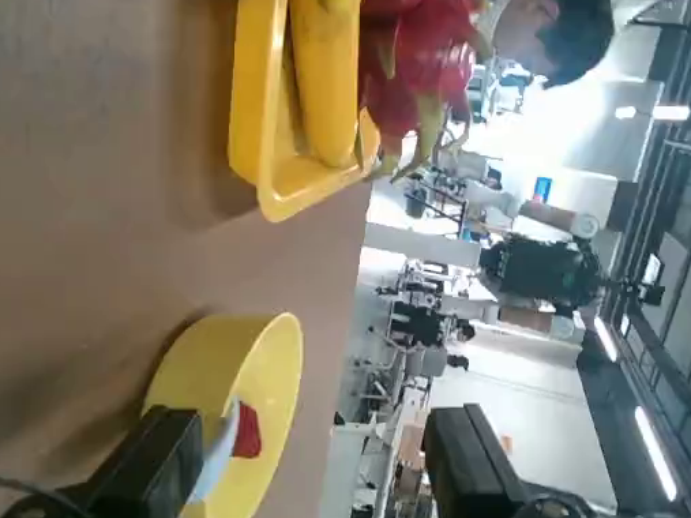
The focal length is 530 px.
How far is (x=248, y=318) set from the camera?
273 millimetres

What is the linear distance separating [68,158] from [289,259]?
0.816ft

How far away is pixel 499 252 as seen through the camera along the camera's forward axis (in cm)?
212.5

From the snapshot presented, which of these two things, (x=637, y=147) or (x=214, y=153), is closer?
(x=214, y=153)

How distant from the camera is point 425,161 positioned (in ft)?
1.284

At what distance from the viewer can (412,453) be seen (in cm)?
254.6

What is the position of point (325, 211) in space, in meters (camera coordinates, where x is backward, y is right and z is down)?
(-0.483, -0.019, -0.043)

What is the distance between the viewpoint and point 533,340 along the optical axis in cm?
709.1

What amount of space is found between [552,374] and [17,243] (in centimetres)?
722.7

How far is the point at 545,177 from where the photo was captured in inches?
251.66

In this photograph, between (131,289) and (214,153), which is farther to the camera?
(214,153)

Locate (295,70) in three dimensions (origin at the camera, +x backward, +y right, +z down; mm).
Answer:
(-330, -32, -119)

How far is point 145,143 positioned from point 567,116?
6.753 metres

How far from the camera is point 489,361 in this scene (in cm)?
690.6

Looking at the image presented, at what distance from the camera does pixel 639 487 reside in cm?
550.6

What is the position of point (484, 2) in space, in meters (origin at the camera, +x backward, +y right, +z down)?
(-0.378, 0.102, -0.188)

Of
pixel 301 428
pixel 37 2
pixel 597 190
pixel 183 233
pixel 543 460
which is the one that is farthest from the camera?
pixel 597 190

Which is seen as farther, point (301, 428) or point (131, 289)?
point (301, 428)

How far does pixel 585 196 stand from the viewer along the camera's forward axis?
6.362 meters

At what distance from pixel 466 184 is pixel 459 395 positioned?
484.5 centimetres

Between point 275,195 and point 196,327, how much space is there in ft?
0.264

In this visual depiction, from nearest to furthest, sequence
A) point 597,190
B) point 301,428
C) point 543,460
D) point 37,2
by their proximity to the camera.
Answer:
point 37,2
point 301,428
point 543,460
point 597,190

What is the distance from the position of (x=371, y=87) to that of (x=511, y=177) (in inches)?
246.78
